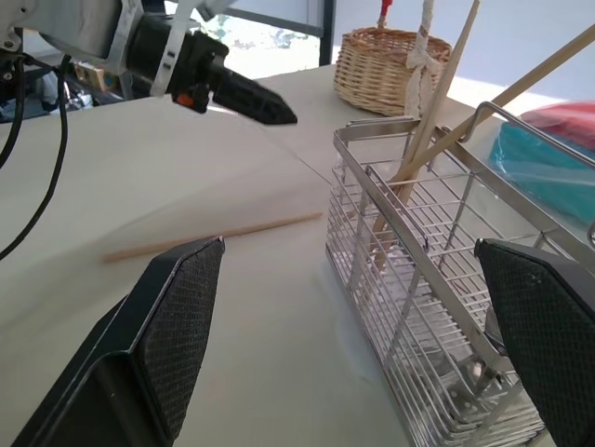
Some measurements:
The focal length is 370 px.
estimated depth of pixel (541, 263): 7.6 cm.
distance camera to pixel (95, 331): 6.1 cm.
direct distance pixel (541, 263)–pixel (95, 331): 8.6 cm.
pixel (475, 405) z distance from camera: 16.9 cm.
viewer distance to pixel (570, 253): 19.6 cm.
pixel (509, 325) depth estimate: 8.5 cm.
